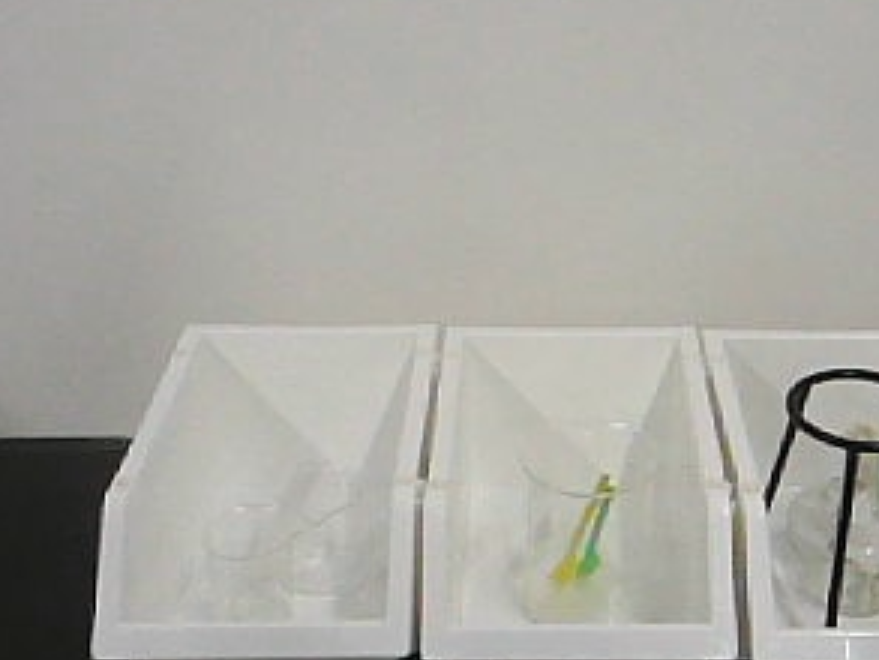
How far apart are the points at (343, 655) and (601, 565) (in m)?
0.18
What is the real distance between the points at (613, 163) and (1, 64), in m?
0.38
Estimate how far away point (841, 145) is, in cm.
91.9
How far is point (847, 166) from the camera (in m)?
0.92
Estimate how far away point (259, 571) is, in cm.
84.4
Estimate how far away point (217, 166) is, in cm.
92.1
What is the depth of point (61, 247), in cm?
94.4
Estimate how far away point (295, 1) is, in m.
0.88
